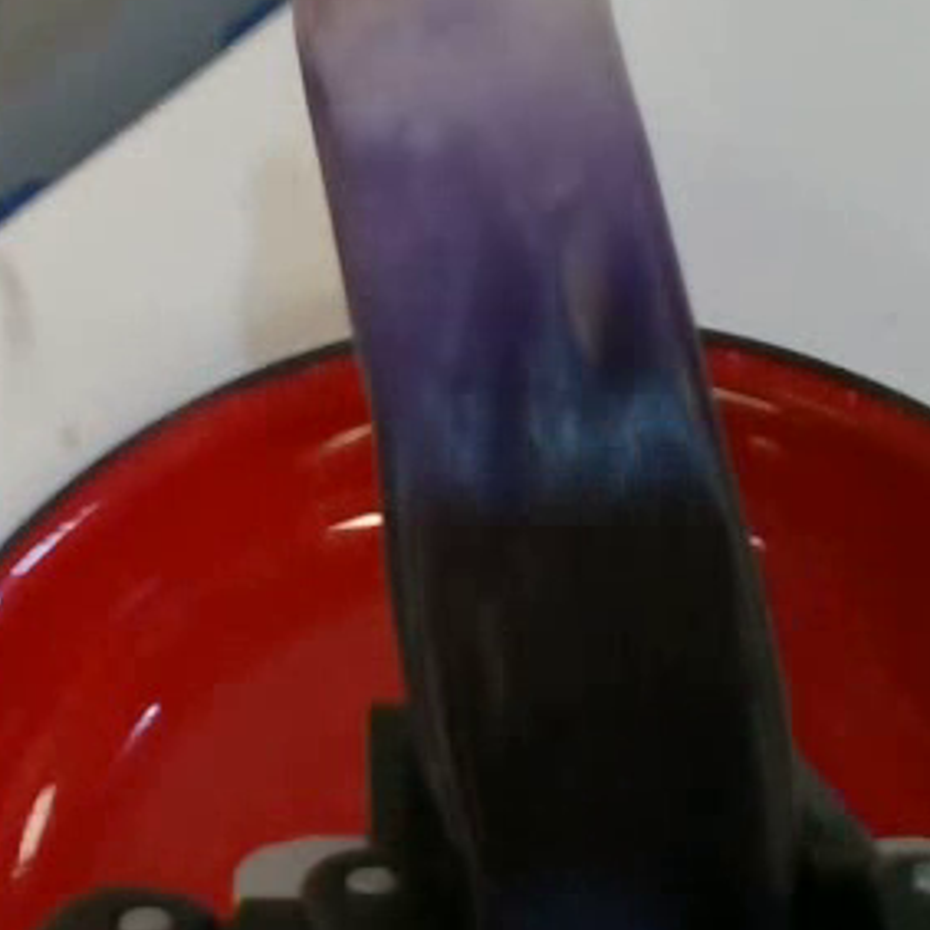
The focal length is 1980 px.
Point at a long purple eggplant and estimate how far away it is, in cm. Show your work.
Location: (583, 622)
Opposite edges: (378, 452), (704, 387)
Apparent span = sqrt((704 - 378)^2 + (452 - 387)^2) = 332 px
True span ≈ 2.4 cm
Distance from the camera = focal length * true span / apparent span = 1980 * 2.4 / 332 = 14.3 cm
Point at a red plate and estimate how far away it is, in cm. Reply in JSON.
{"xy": [136, 704], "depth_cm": 35.8}
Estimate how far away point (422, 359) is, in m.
0.149
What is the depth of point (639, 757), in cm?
14.1
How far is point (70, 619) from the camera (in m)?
0.350
